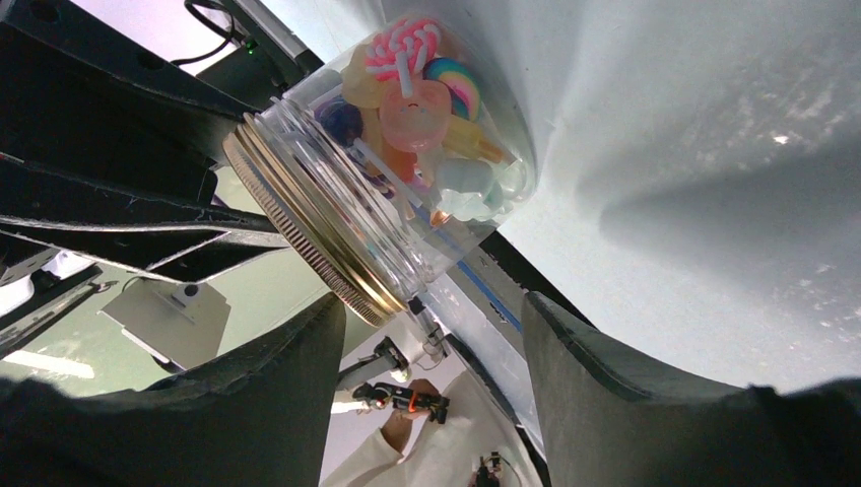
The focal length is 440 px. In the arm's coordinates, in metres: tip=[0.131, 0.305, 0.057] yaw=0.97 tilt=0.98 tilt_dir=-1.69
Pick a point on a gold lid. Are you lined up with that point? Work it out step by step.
Gold lid: pixel (300, 208)
Spot straight below the gripper: (541, 213)
Error right in the image ≈ -0.032 m
Error up in the image ≈ 0.046 m
Image right, in the arm's axes = (cos(yaw), sin(yaw)) = (cos(0.97), sin(0.97)) = (0.565, 0.825)
Image up, in the arm's axes = (-sin(yaw), cos(yaw)) = (-0.825, 0.565)
Move = error right · image right + error up · image up = -0.032 · (0.565, 0.825) + 0.046 · (-0.825, 0.565) = (-0.056, 0.000) m
Target = tip + move = (0.131, 0.305) + (-0.056, 0.000) = (0.075, 0.305) m
Length of the move = √((-0.056)² + 0.000²) = 0.056 m
Lined up (within 0.02 m)? 0.056 ≥ 0.02, so no
